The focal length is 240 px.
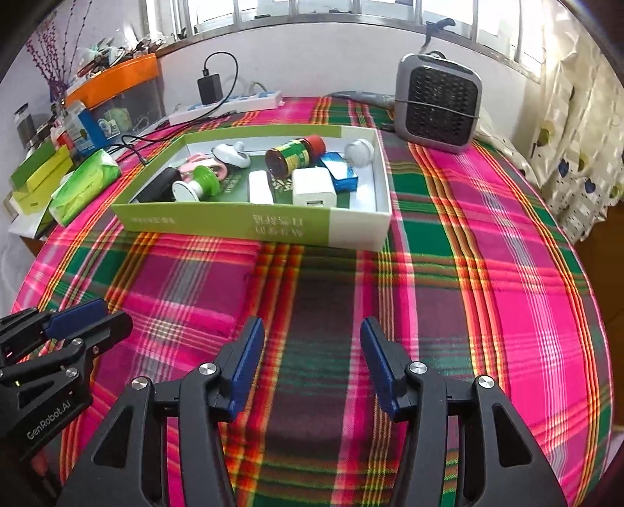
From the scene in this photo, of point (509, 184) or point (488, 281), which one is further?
point (509, 184)

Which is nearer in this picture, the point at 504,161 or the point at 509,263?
the point at 509,263

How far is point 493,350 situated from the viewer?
4.40 inches

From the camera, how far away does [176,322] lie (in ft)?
0.437

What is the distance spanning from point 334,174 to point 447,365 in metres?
0.169

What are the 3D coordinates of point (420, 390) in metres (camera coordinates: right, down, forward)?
(0.036, 0.042, 0.065)

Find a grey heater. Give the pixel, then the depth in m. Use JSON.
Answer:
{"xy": [436, 105], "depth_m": 0.222}

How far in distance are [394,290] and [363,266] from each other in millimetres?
26

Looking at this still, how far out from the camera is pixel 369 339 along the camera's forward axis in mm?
99

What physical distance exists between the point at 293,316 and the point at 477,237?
166mm

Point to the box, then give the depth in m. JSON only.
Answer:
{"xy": [249, 226], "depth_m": 0.161}

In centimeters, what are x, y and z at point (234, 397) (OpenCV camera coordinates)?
(-2.5, 4.5, 6.8)

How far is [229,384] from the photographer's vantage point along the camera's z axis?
0.229 ft

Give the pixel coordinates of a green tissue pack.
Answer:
[84,187]

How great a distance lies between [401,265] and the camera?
15.5 centimetres

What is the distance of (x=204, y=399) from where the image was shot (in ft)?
0.197

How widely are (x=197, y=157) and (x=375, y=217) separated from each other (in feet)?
0.689

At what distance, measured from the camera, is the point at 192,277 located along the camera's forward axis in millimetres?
155

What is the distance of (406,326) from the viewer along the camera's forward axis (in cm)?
12.9

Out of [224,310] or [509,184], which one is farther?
[509,184]
